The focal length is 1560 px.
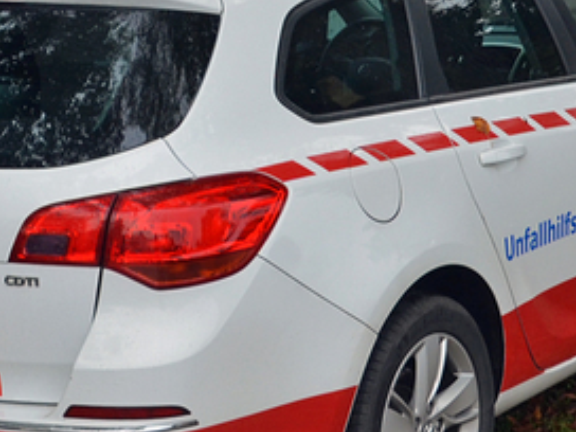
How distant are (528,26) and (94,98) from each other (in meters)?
1.71

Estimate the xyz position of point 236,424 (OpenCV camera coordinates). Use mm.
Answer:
(-119, 479, 3585)

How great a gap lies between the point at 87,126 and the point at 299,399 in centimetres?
81

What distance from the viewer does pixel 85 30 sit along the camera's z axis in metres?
3.74

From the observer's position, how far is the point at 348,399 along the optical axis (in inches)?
149

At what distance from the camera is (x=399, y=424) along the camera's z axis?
4.05 m

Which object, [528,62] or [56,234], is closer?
[56,234]

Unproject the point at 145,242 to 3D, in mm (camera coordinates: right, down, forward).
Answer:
(-317, 59, 3467)

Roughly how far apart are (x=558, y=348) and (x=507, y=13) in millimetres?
1024

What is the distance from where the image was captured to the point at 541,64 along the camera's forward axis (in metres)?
4.79

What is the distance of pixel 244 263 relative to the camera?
3.53 metres

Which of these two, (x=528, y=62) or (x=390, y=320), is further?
(x=528, y=62)

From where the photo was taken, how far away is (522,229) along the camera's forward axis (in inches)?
175

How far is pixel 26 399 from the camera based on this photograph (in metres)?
3.56

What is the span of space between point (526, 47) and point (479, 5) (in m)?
0.23

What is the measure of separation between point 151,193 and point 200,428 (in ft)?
1.78

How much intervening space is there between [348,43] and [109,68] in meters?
0.71

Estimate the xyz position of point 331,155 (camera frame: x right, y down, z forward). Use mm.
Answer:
(105, -146, 3800)

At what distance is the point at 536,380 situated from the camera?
470 centimetres

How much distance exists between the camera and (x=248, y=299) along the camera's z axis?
3.54m
